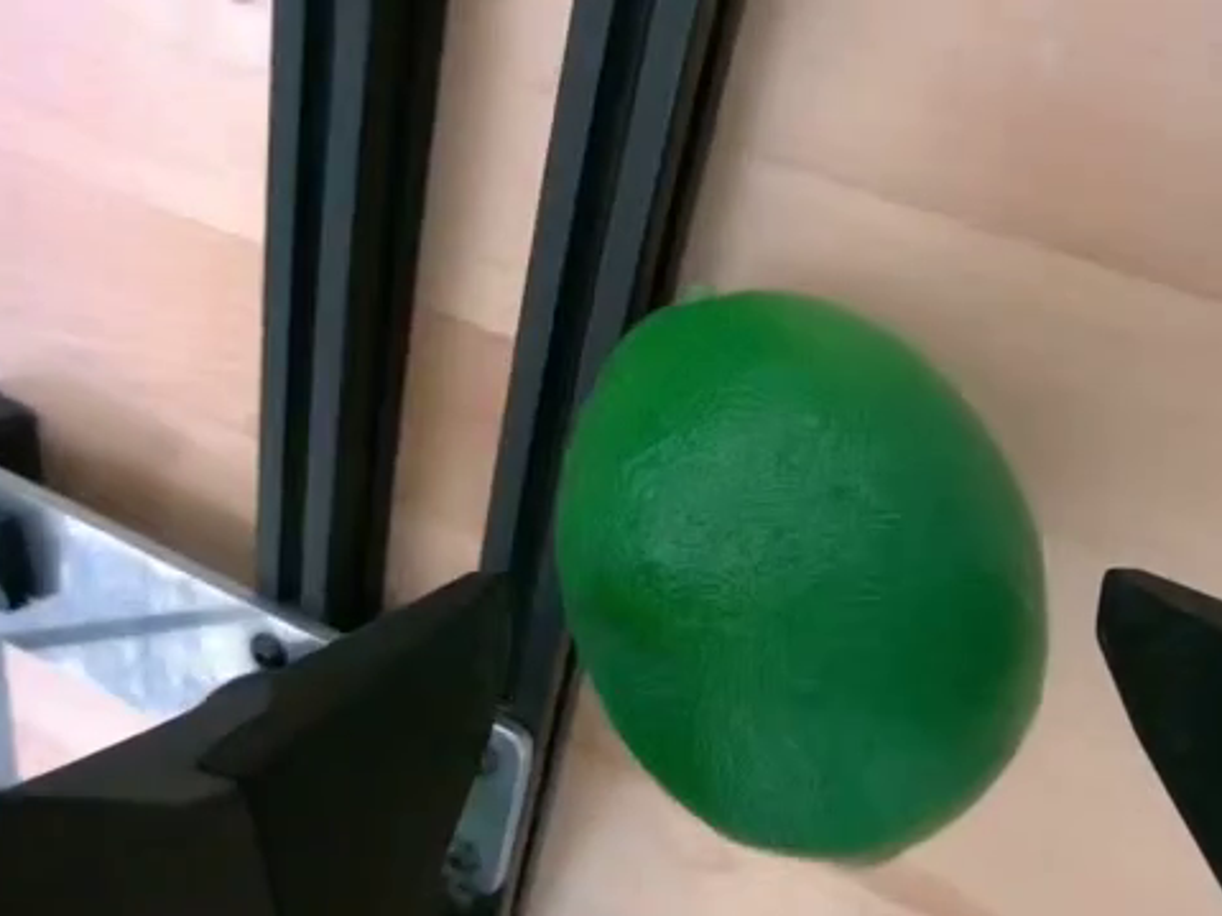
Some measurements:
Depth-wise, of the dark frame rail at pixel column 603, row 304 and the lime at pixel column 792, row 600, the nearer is the lime.
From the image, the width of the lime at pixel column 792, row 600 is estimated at 0.062 meters.
